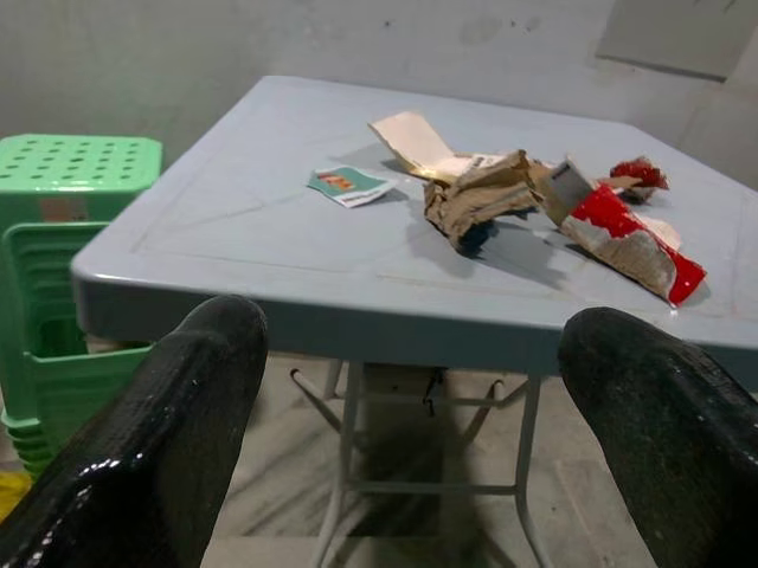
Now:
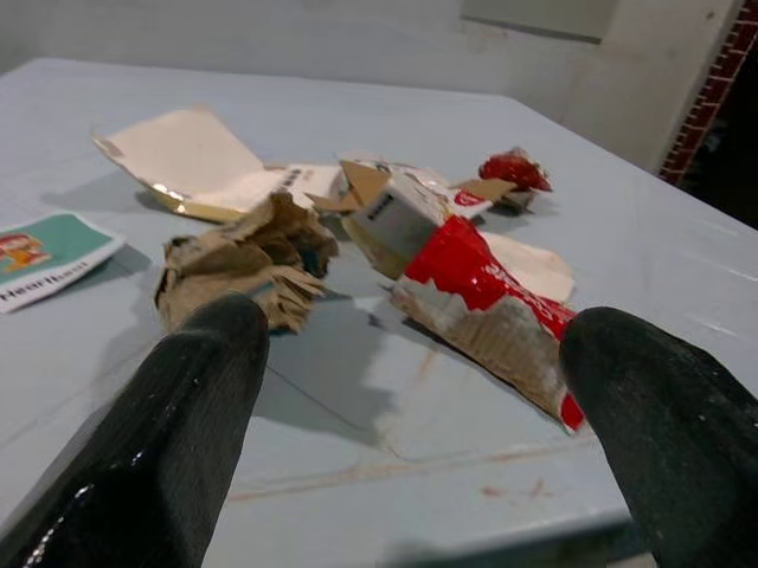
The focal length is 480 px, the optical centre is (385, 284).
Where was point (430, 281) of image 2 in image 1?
[587, 219]
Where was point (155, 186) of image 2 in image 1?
[402, 155]
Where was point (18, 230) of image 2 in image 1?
[330, 172]
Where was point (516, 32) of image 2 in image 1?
[643, 69]
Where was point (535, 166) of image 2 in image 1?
[657, 169]
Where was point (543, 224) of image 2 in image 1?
[659, 211]
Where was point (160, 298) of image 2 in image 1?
[429, 210]
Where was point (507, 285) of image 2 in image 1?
[638, 224]
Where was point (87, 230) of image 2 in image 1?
[365, 176]
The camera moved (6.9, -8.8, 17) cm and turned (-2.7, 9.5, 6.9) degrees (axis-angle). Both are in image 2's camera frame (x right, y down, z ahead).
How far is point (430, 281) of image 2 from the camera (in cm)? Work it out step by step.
Match in image 1: (587, 219)
Lens distortion: small
Without the rotation = (587, 219) rotated by (2.7, -9.5, -6.9) degrees = (490, 182)
Shift in y = 182 - 281 = -99 px
Pixels from centre = 182 - 284 = -102 px
Depth = (focal length * move down - pixels from centre * move ahead) / shift = (480 * (-8.8) - (-102) * 17) / (-99) = (-4224 - (-1734)) / (-99) = -2490 / (-99) = 25.2 cm
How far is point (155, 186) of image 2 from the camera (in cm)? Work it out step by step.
Match in image 1: (402, 155)
Lens distortion: small
Without the rotation = (402, 155) rotated by (2.7, -9.5, -6.9) degrees = (304, 133)
Shift in x = 304 - 155 = 149 px
Pixels from centre = 304 - 385 = -81 px
Depth = (focal length * move right - pixels from centre * move ahead) / shift = (480 * 6.9 - (-81) * 17) / 149 = (3312 - (-1377)) / 149 = 4689 / 149 = 31.5 cm
